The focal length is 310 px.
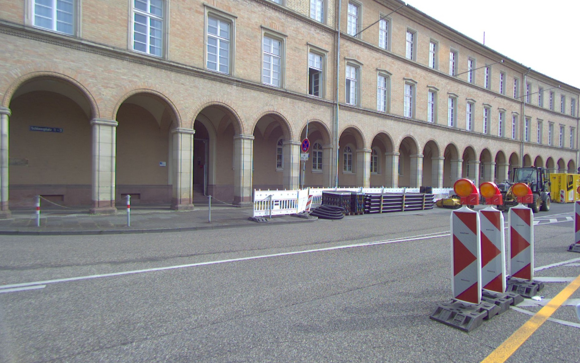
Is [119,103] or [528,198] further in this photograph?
[528,198]

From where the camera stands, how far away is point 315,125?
2024 centimetres

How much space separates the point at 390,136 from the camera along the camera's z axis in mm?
22485

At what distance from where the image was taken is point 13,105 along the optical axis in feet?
40.5

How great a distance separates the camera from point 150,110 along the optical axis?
50.9 ft

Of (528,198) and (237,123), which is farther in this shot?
(528,198)

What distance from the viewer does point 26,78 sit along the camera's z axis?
1055 cm

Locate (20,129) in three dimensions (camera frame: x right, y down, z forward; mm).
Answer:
(-10864, -2020, 12512)

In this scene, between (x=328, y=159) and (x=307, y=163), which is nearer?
(x=328, y=159)

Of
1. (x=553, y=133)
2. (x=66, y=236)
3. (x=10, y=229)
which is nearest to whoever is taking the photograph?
(x=66, y=236)

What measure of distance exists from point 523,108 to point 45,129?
43190 millimetres

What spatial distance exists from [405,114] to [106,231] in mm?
20910

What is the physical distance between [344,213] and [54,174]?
501 inches

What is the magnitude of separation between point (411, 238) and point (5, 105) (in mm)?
12969

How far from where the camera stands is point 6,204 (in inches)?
406

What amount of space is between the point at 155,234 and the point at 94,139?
5528 mm

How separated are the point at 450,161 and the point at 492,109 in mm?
8358

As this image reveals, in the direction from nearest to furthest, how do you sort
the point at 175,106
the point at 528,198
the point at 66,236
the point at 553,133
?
the point at 66,236 < the point at 175,106 < the point at 528,198 < the point at 553,133

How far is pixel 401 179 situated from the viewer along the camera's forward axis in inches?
1122

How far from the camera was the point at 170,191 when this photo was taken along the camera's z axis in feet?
53.5

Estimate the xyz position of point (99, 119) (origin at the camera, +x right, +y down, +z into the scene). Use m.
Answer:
(-7.00, -2.18, 11.47)

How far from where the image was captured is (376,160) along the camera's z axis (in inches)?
1054

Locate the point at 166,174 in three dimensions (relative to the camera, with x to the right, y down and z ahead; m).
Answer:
(-6.39, -0.34, 16.17)
